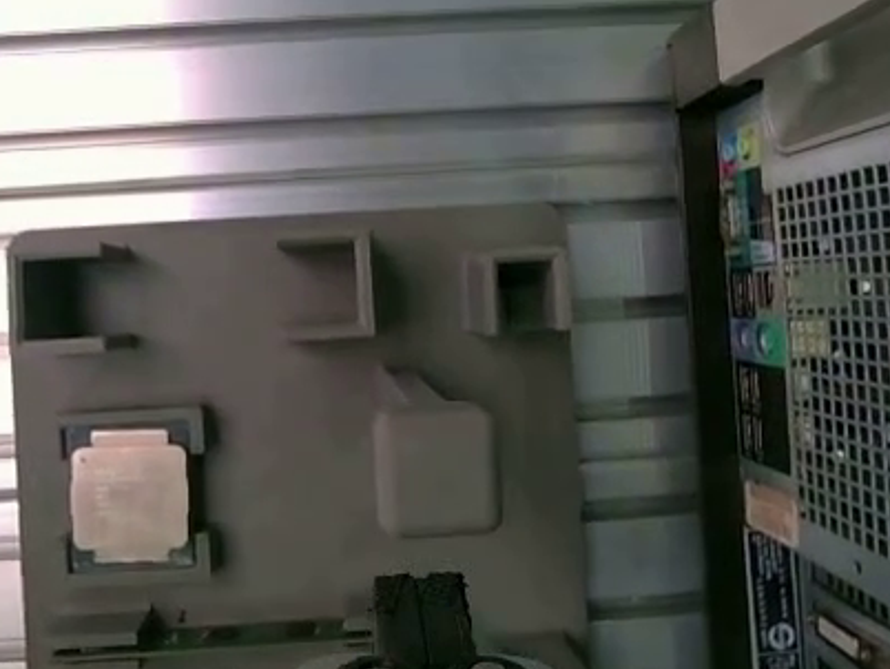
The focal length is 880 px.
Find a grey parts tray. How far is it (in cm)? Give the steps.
Position in the image: (273, 413)
Edge pixels: (20, 487), (577, 455)
Size in the image = sqrt((577 - 20)^2 + (487 - 455)^2) = 558 px
Real size ≈ 21.7 cm
Depth = focal length * real size / size in the image = 880 * 21.7 / 558 = 34.2 cm
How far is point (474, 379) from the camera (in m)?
0.344
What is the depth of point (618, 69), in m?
0.355
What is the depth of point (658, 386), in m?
0.351
